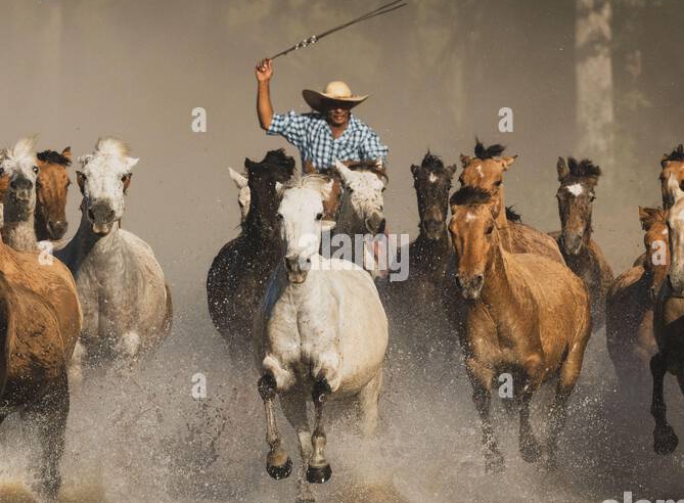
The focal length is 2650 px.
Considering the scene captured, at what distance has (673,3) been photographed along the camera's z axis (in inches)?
1814

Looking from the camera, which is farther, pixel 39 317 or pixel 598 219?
pixel 598 219

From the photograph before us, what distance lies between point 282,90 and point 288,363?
157 ft

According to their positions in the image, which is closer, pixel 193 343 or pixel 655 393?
pixel 655 393

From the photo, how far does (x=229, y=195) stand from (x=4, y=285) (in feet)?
114

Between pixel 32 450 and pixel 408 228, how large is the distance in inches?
811

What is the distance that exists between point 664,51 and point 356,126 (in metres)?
29.9

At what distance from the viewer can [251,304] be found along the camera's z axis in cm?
1805

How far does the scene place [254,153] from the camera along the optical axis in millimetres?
59655

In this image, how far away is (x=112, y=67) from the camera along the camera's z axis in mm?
62179

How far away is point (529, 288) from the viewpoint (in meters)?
17.9

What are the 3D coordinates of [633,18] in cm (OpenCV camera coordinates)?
(519, -414, 4728)

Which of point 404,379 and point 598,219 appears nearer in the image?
point 404,379

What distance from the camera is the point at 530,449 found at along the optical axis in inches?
679

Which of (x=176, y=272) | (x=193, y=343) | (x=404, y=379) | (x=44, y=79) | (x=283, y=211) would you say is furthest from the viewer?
(x=44, y=79)

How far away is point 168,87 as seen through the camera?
6141 cm

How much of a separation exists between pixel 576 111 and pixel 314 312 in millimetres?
25764

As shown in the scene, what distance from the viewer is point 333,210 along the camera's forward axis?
17602mm

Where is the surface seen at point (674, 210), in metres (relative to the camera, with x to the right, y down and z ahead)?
(2.11, -0.26, 16.80)

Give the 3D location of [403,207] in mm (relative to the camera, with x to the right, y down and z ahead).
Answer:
(933, -676, 40329)

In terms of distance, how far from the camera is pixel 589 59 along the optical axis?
133 ft

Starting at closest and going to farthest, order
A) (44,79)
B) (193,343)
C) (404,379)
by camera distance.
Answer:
(404,379)
(193,343)
(44,79)

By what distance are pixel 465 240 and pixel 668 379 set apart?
15.5 ft
